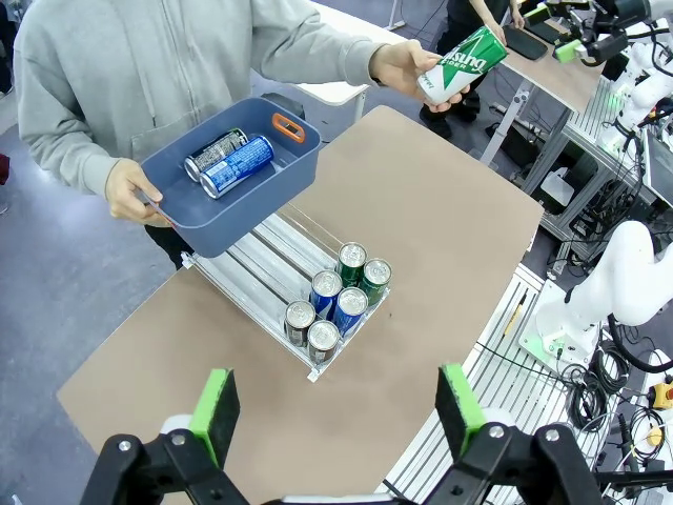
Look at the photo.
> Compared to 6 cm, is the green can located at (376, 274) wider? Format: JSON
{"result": false}
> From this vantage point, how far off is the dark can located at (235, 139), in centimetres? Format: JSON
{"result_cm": 65.0}
